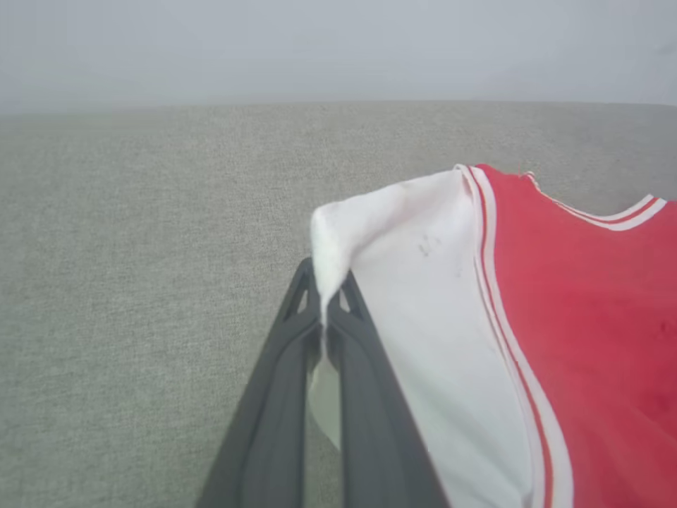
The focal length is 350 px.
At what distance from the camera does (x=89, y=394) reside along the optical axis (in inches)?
6.28

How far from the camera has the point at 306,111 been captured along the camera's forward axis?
32.6 centimetres

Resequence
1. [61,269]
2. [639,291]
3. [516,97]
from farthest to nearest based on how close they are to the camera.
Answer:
[516,97] > [639,291] > [61,269]

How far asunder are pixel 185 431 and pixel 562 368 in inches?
7.95

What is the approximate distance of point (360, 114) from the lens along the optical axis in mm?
334

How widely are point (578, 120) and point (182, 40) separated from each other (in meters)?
0.470

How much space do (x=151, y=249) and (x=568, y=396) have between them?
0.826 ft

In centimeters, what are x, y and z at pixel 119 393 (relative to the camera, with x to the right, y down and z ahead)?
(-10.4, 6.6, 16.2)

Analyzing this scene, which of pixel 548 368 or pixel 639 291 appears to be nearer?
pixel 548 368

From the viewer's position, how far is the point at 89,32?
35.8 cm

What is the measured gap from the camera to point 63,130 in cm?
27.4

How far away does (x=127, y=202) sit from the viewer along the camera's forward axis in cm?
22.8

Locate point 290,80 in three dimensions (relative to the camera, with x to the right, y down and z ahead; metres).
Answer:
(-0.067, -0.238, 0.459)

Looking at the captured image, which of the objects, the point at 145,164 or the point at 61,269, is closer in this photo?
the point at 61,269

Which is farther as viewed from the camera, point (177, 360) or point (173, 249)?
point (173, 249)

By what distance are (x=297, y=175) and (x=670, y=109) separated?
0.580 metres

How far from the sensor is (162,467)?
14.9 cm

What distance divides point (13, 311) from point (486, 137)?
37.8 centimetres

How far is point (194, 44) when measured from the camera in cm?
39.5

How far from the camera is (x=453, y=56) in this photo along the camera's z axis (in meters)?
0.489

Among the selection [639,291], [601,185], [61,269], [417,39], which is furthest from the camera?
[417,39]

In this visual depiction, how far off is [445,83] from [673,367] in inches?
18.21

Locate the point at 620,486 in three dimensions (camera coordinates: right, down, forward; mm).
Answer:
(133, 110, 158)
